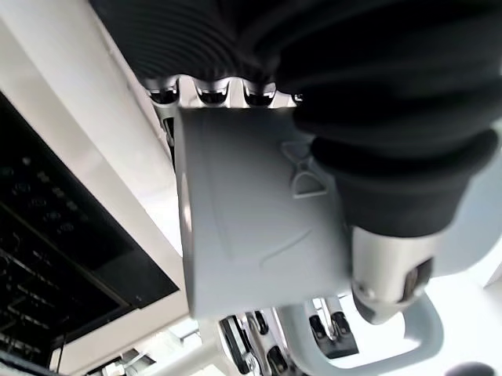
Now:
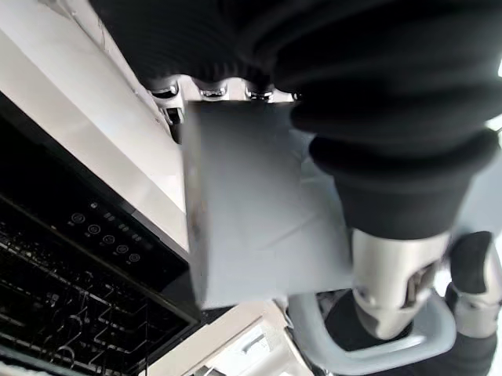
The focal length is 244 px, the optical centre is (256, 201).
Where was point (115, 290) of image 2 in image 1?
[44, 259]
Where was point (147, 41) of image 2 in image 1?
on the gripper
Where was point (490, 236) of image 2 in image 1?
hidden
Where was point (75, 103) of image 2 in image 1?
[28, 52]
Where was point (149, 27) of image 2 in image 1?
on the gripper
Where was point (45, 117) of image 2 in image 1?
out of view
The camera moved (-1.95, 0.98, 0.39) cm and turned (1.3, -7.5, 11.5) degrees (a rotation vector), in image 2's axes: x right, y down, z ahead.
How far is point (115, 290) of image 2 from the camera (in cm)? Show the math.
Same point in image 1: (44, 259)
Lens distortion: small
Without the rotation = (44, 259) rotated by (-1.3, 7.5, -11.5) degrees = (108, 294)
Shift in x = 108 − 115 = -7 px, too small to triangulate
Depth ≈ 43.4 cm
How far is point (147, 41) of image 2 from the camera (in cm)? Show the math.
Same point in image 1: it moves with the camera, so can't triangulate
Depth ≈ 7.1 cm
